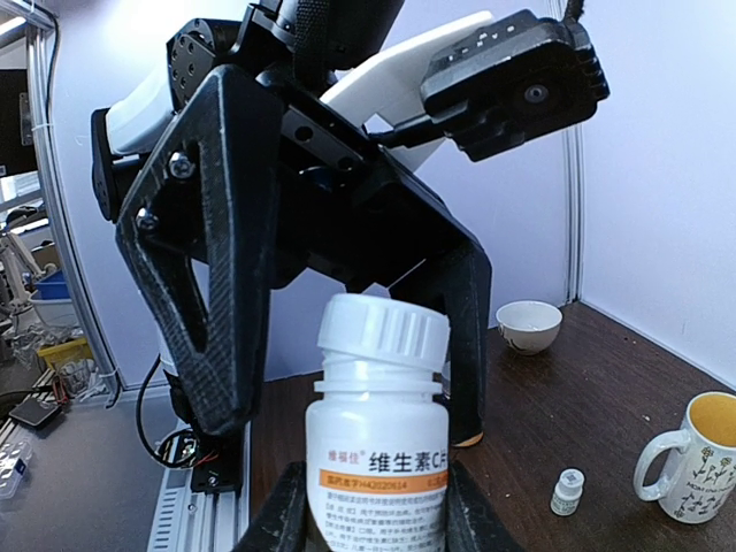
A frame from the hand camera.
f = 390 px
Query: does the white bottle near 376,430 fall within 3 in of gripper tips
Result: yes
